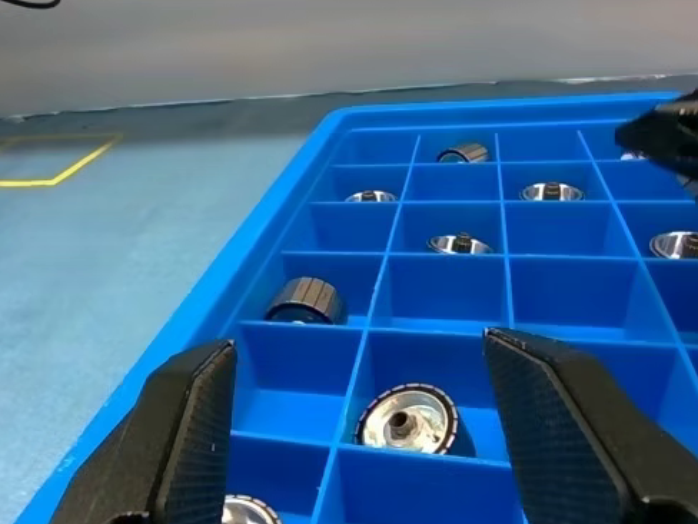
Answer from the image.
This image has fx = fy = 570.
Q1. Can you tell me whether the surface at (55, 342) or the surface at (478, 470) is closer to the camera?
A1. The surface at (478, 470) is in front.

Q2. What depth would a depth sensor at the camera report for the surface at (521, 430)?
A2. Roughly 9.2 centimetres.

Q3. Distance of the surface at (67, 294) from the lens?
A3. 37.0 centimetres or so.

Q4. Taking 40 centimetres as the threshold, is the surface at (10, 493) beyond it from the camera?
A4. No

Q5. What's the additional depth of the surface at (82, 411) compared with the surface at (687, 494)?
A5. The gap is 20.2 centimetres.

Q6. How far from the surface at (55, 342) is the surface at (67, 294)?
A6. Looks like 5.9 centimetres.

